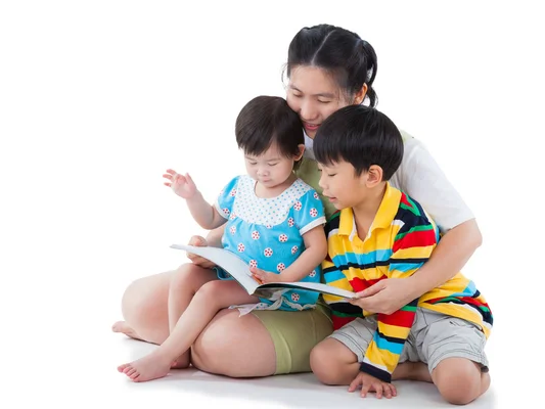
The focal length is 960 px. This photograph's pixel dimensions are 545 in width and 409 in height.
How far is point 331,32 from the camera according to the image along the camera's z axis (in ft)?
10.6

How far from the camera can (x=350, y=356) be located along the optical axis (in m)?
3.06

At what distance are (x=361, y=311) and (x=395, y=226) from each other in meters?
0.36

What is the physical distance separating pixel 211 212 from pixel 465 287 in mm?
936

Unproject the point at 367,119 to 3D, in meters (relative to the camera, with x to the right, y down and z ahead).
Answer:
(0.30, -0.27, 2.97)

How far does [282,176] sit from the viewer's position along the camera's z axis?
316cm

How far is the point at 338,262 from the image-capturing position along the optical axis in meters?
3.12

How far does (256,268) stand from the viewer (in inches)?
120

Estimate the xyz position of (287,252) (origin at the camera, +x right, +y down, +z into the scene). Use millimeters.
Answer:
(51, 158, 3179)

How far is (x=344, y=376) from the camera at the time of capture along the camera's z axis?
3.06 m

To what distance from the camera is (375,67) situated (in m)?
3.30

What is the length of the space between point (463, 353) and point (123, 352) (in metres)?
1.23

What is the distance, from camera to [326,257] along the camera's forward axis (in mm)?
3176

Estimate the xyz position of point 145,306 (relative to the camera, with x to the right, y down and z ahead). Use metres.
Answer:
(-0.46, 0.37, 3.48)

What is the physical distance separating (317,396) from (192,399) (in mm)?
387

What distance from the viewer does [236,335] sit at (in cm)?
310

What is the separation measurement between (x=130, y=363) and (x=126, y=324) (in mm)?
602

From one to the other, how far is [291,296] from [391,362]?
432mm
